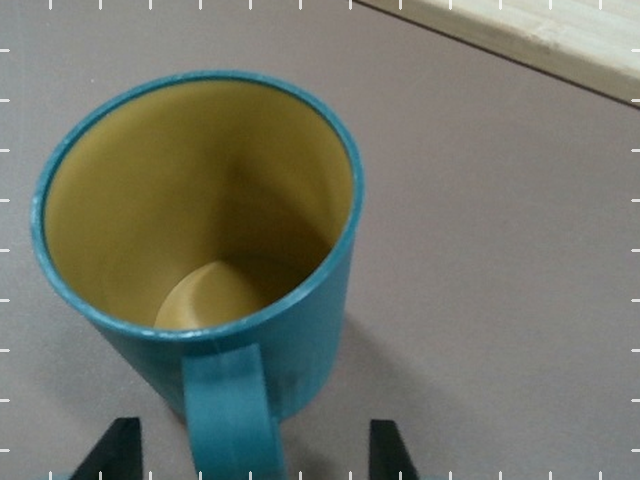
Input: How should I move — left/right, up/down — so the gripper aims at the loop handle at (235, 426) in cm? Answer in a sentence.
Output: Lining up the fingers on the loop handle at (235, 426) means moving them 0.1 centimeters left and 3.2 centimeters up.
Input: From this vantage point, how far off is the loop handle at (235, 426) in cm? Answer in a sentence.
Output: The camera is separated from the loop handle at (235, 426) by 11.2 centimeters.
